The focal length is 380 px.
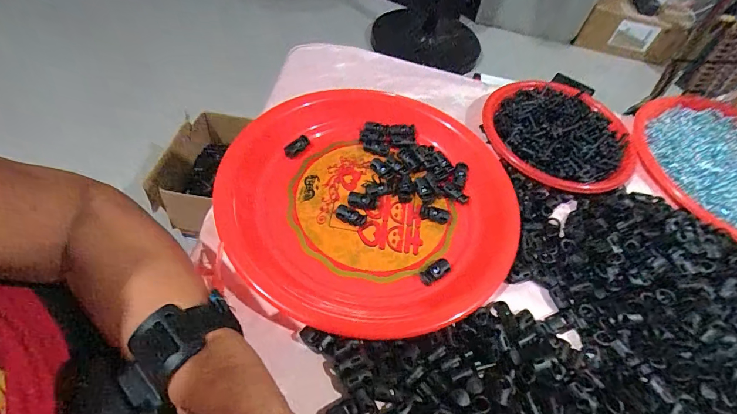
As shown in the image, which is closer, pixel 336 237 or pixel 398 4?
pixel 336 237

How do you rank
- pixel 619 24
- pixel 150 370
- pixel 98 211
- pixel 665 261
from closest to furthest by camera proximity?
pixel 150 370 < pixel 98 211 < pixel 665 261 < pixel 619 24

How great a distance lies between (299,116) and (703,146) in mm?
436

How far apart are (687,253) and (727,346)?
0.07 meters

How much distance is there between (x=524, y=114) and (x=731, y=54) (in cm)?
62.1

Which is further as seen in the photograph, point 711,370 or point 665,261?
point 665,261

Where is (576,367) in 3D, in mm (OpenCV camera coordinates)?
(153, 118, 282)

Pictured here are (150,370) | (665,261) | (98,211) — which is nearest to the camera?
(150,370)

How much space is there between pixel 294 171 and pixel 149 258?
0.15 m

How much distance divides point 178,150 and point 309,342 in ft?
2.23

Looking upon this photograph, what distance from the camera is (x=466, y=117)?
44.5 cm

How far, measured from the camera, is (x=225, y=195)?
322mm

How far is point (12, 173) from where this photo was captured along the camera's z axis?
0.748 feet

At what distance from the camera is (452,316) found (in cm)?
28.1

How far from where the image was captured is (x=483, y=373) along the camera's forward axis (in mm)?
269

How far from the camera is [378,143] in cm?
38.9

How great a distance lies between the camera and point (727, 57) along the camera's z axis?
0.72 m

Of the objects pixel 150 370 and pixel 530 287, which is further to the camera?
pixel 530 287

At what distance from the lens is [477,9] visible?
4.644ft

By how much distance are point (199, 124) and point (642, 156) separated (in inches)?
32.23

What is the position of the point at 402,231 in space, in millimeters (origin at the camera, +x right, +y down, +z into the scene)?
(31, 22, 341)

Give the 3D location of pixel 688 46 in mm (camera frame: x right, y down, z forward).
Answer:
(619, -311, 742)

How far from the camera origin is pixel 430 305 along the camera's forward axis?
0.952 ft
